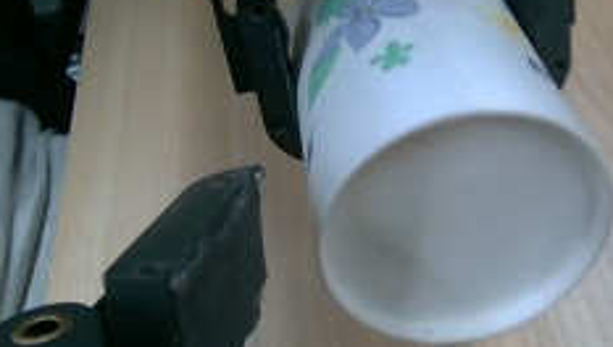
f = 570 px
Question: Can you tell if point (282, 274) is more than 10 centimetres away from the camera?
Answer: Yes.

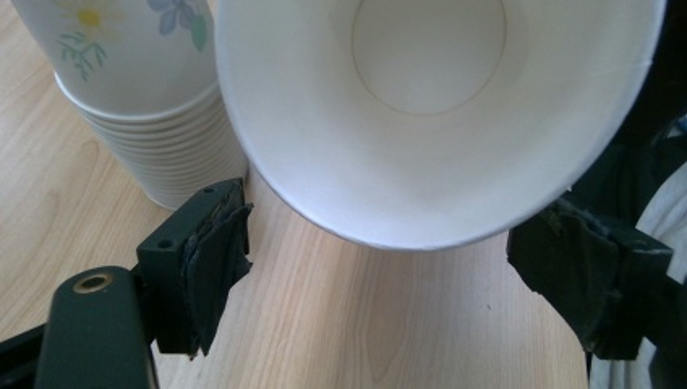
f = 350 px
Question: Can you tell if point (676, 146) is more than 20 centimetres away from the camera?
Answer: Yes.

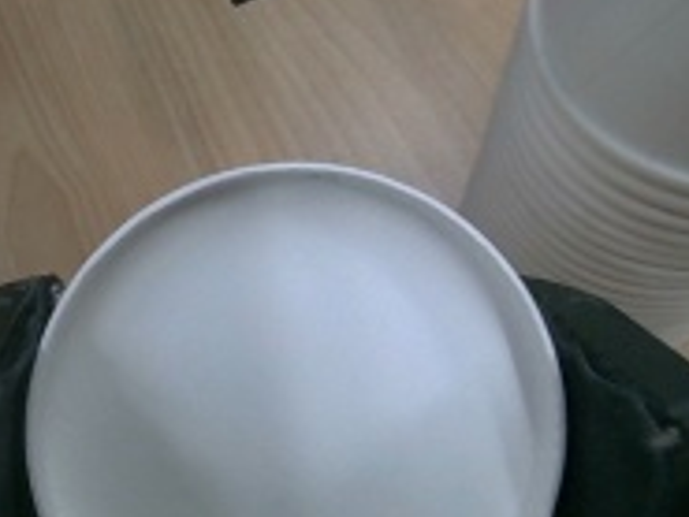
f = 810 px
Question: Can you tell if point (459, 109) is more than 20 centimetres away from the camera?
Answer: Yes.

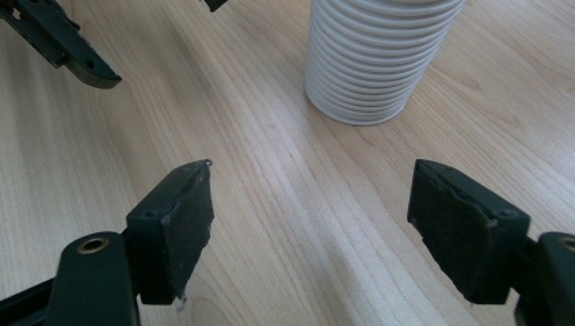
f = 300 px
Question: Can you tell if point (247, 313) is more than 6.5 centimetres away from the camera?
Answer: Yes.

